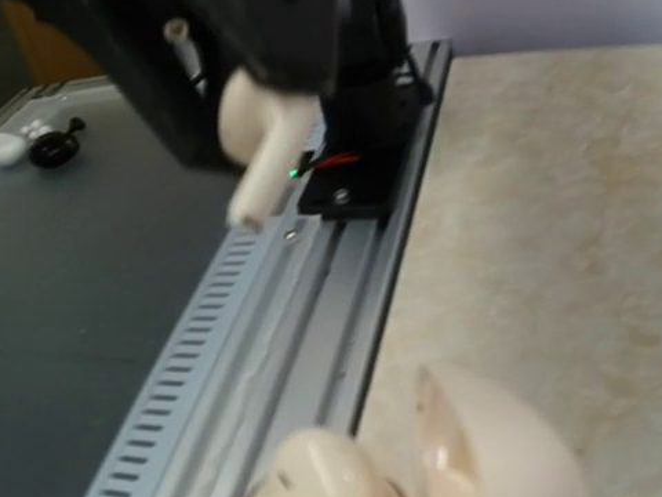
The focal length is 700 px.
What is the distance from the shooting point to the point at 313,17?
0.115 meters

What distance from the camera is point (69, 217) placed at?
23.02 inches

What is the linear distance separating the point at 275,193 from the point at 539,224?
36.6 centimetres

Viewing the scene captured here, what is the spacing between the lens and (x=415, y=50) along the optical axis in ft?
2.366

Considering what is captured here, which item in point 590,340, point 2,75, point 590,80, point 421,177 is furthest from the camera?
point 2,75

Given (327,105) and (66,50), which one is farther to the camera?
(66,50)

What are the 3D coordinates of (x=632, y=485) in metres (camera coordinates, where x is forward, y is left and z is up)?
(0.283, -0.131, -0.102)

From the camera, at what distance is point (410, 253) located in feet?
1.469

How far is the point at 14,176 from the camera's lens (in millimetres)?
684

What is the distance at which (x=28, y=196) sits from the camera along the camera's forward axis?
63.6 centimetres

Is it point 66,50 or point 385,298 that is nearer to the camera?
point 385,298

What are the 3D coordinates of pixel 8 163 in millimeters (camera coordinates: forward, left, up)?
(704, 342, 91)

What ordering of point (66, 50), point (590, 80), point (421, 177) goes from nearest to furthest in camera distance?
point (421, 177)
point (590, 80)
point (66, 50)

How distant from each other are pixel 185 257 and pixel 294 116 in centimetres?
40.1

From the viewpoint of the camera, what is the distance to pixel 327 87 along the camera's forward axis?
0.370ft

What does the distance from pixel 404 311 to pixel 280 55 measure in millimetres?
311

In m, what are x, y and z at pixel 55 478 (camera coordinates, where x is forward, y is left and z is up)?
(0.354, 0.148, -0.124)

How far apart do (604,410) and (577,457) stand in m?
0.031

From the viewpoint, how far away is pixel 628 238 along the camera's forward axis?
0.413 meters

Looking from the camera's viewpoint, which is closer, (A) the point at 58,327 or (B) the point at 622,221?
(B) the point at 622,221

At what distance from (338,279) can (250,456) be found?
136mm

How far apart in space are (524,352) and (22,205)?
1.584 ft

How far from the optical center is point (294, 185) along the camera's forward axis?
541 mm
